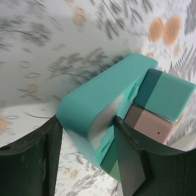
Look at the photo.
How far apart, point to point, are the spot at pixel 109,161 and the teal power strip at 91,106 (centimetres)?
8 centimetres.

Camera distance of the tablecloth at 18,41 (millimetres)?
116 millimetres.

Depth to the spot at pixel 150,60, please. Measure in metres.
0.19 metres.

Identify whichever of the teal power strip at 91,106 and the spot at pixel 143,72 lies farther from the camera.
The spot at pixel 143,72.

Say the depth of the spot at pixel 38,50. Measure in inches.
5 inches.

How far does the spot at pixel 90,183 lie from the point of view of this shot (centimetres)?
27 centimetres.

